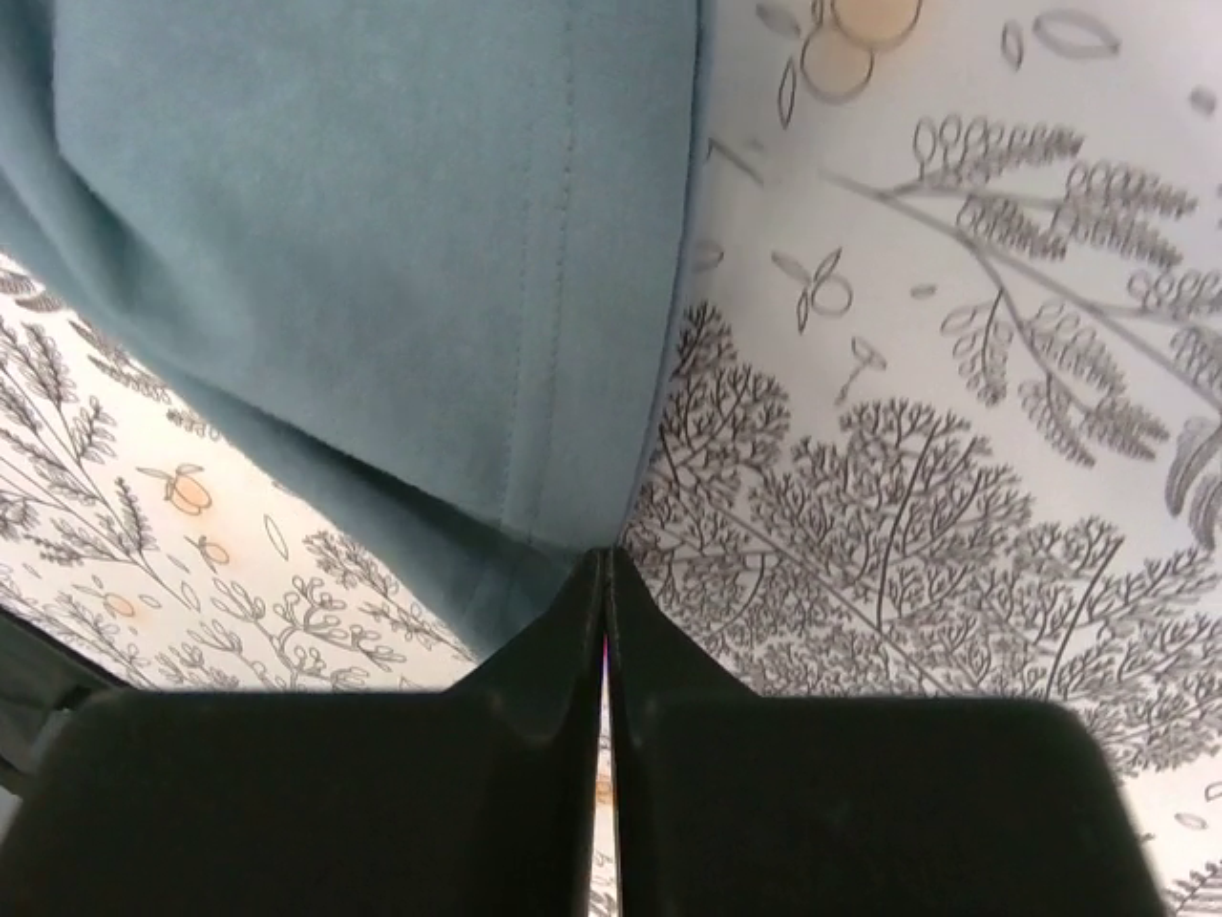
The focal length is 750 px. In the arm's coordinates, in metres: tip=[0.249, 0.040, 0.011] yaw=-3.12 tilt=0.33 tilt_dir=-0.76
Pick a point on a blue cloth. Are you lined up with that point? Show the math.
Blue cloth: pixel (379, 228)
Going straight down, the gripper lands at: (604, 563)
Error right in the image ≈ -0.035 m
Error up in the image ≈ 0.065 m
Image right, in the arm's axes = (cos(yaw), sin(yaw)) = (cos(-3.12), sin(-3.12)) = (-1.000, -0.022)
Image up, in the arm's axes = (-sin(yaw), cos(yaw)) = (0.022, -1.000)
Move = error right · image right + error up · image up = -0.035 · (-1.000, -0.022) + 0.065 · (0.022, -1.000) = (0.036, -0.064) m
Goal = tip + move = (0.249, 0.040) + (0.036, -0.064) = (0.285, -0.024) m
Distance to move = √(0.036² + (-0.064)²) = 0.073 m
Lined up (within 0.02 m)? 0.073 ≥ 0.02, so no
